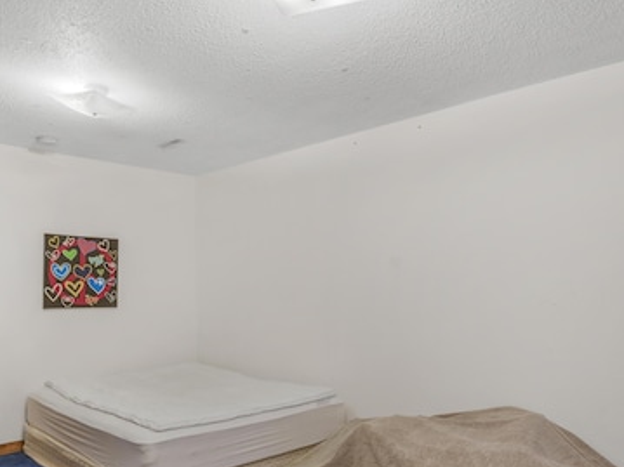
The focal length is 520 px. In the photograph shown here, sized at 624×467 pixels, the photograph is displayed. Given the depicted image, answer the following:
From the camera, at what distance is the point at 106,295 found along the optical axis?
168 inches

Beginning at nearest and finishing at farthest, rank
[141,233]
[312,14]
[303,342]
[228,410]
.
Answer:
[312,14] < [228,410] < [303,342] < [141,233]

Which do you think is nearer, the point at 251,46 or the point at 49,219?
the point at 251,46

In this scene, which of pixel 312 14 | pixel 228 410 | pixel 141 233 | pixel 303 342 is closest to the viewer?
pixel 312 14

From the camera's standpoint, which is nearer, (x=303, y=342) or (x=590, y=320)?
(x=590, y=320)

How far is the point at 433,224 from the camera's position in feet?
10.2

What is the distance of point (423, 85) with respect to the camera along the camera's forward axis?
280 cm

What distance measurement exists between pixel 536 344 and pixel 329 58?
5.67 ft

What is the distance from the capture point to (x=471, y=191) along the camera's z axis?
2.94 m

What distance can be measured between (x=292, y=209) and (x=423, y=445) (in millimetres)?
2168

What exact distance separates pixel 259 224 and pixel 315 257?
27.2 inches

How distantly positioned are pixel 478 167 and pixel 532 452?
1.52 meters

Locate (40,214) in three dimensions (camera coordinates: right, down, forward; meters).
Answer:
(-2.04, -0.13, 4.01)

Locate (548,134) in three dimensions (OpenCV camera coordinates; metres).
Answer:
(1.19, -0.49, 2.69)

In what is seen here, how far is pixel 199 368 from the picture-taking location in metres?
4.28

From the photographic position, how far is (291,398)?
3.19 meters

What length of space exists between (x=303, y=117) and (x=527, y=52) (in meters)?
1.36

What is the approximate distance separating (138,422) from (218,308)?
1.91 m

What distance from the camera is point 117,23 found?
7.14ft

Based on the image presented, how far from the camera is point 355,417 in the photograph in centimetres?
339

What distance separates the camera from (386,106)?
123 inches

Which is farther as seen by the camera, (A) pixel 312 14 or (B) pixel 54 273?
(B) pixel 54 273

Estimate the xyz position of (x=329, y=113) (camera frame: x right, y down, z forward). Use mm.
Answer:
(105, -708, 3247)
